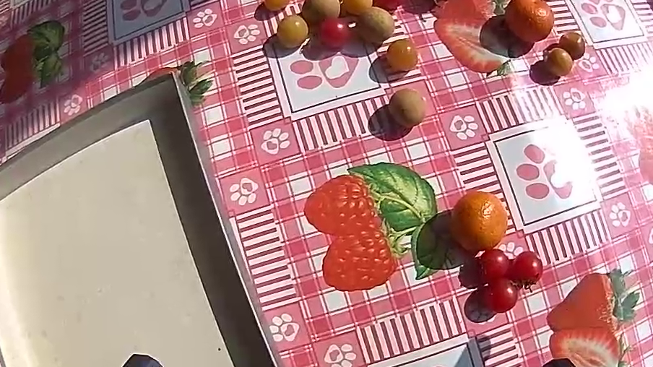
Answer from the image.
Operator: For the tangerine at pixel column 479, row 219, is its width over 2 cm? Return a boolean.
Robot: true
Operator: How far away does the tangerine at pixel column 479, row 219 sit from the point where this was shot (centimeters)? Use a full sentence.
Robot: The tangerine at pixel column 479, row 219 sits 25.9 cm from the camera.
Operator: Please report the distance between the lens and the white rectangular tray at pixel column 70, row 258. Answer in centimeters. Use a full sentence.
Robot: Relative to the camera, the white rectangular tray at pixel column 70, row 258 sits at a depth of 29.1 cm.
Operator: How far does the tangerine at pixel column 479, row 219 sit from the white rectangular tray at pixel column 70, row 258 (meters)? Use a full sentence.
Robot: Between the white rectangular tray at pixel column 70, row 258 and the tangerine at pixel column 479, row 219, the distance is 0.292 m.
